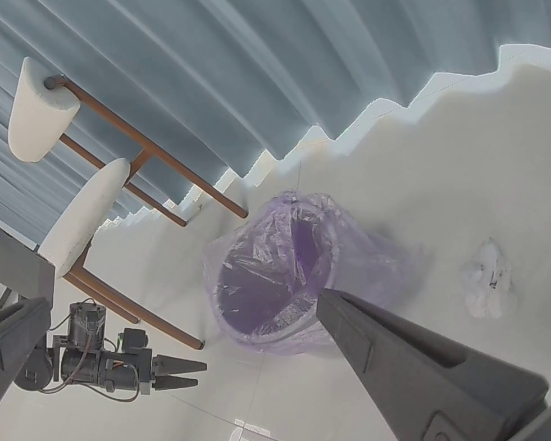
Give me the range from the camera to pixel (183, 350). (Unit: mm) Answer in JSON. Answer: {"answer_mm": 790}
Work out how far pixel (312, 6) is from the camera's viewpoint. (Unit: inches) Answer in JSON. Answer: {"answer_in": 22.9}
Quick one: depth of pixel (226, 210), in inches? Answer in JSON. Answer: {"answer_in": 41.5}
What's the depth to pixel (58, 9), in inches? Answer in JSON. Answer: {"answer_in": 20.0}
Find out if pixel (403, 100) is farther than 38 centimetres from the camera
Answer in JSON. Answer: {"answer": true}
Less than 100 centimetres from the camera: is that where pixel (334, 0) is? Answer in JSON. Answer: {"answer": true}
